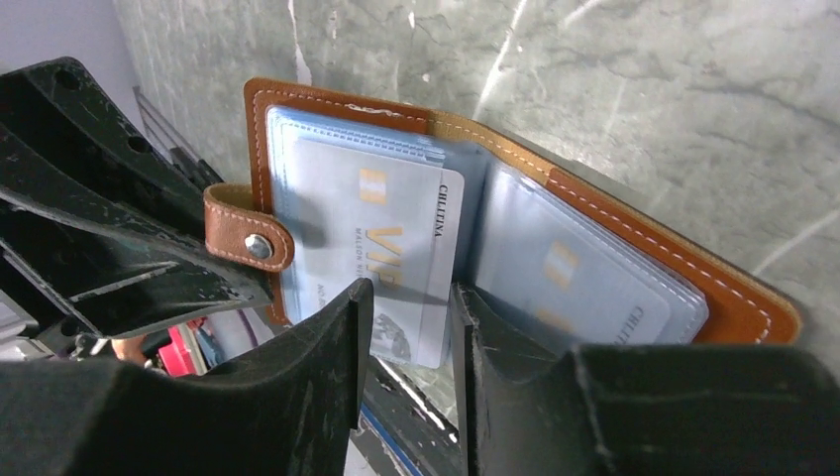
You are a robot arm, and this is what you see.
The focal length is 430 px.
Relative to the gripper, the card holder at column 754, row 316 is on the right.
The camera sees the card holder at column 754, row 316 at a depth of eight centimetres.
